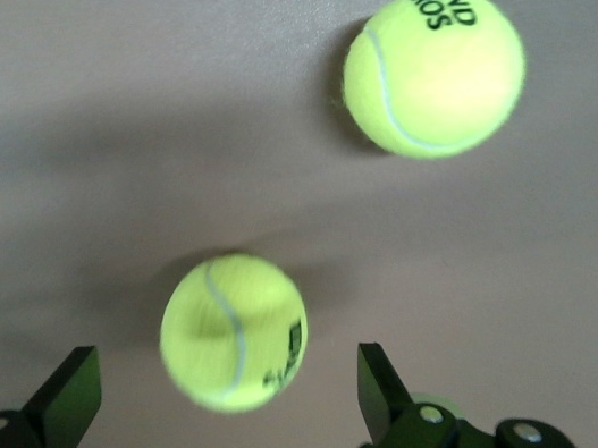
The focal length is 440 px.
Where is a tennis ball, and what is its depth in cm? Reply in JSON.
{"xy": [234, 334], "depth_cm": 17.5}
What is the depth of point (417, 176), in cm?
22.2
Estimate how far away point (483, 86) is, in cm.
15.1
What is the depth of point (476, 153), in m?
0.221
